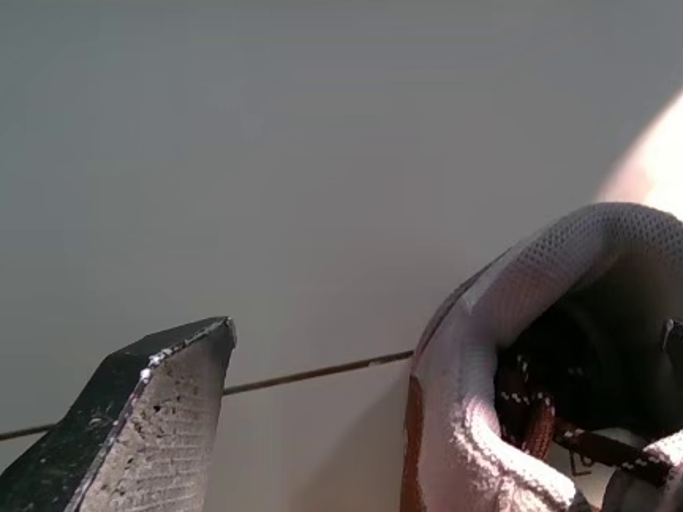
Pixel [158, 498] has a depth from the camera of 7 cm.
The distance from the camera to pixel [168, 448] is 8 cm.
Comparing pixel [339, 331] with pixel [163, 411], the nearer to the camera is pixel [163, 411].
Along the camera's viewing axis, pixel [535, 399] is 12 cm out.
Given pixel [120, 496] and pixel [397, 359], the farther one from the lens is pixel [397, 359].
